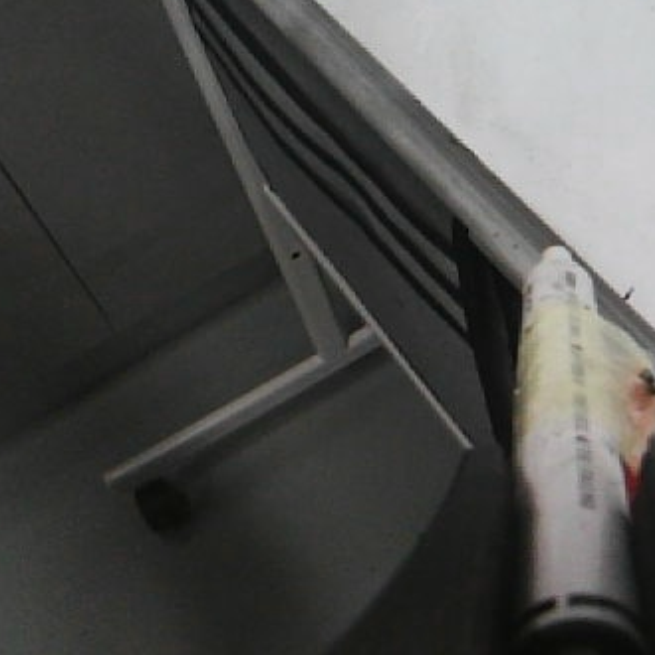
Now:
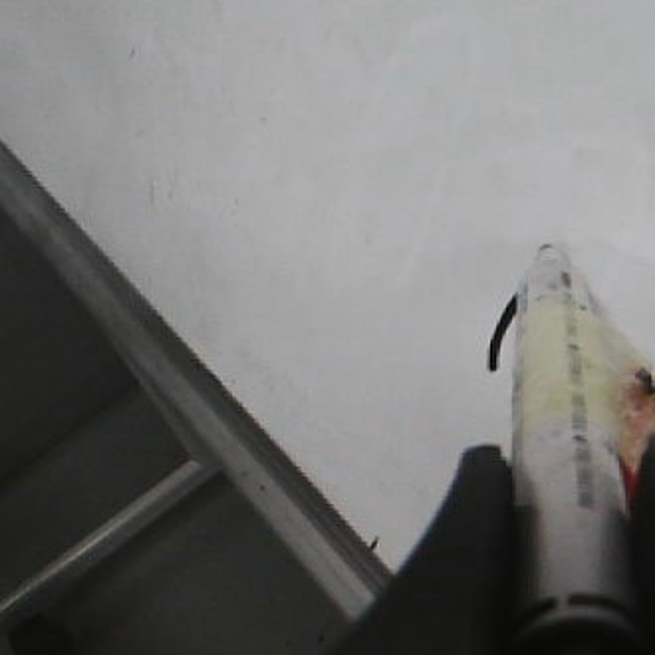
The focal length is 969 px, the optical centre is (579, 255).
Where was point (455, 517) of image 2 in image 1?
on the gripper
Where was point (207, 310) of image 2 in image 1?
[468, 91]
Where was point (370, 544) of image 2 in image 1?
[619, 297]
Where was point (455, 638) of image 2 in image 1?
on the gripper
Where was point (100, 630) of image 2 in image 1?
[217, 499]
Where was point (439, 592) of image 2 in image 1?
on the gripper
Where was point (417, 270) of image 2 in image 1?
out of view
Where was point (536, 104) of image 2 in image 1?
out of view
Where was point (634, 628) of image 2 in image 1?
on the gripper
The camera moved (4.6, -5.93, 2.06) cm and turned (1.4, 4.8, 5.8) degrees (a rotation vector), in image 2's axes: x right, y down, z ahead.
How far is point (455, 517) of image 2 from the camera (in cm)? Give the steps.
Match in image 1: it moves with the camera, so can't triangulate
Estimated depth ≈ 9.4 cm
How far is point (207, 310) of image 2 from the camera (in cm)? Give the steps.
Match in image 1: (468, 91)
Lens distortion: small
Without the rotation = (468, 91) rotated by (-1.4, -4.8, -5.8) degrees = (370, 129)
Parallax in y = 129 - 310 = -181 px
Pixels from centre = 129 - 255 = -126 px
Depth = (focal length * move down - pixels from centre * move ahead) / parallax = (969 * (-5.93) - (-126) * 2.06) / (-181) = (-5746.17 - (-259.56)) / (-181) = -5486.61 / (-181) = 30.3 cm
